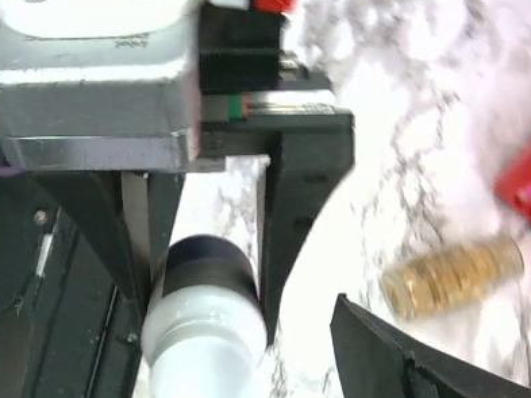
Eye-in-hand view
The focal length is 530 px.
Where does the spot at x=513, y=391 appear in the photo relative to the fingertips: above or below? Below
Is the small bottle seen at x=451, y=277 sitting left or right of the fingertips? right
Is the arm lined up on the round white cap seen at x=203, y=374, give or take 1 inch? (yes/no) No
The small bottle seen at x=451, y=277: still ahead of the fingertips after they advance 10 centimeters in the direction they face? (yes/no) Yes
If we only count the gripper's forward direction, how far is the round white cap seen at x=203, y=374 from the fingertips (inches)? 0.2
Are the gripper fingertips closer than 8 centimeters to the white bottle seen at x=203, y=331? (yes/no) Yes
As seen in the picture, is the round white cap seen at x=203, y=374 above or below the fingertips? Below
